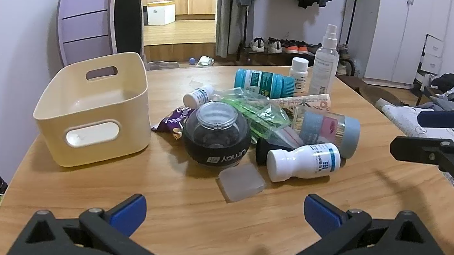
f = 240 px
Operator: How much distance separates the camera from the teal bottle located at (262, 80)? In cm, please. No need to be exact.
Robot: 35 cm.
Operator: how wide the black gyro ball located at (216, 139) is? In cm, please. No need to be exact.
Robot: 7 cm.
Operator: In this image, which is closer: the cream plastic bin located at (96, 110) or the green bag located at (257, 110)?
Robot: The cream plastic bin.
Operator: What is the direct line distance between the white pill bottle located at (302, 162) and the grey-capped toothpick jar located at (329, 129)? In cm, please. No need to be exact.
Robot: 6 cm.
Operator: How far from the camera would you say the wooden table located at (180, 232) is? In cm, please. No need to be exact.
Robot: 19 cm.
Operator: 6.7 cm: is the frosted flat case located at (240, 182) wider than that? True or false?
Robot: False.
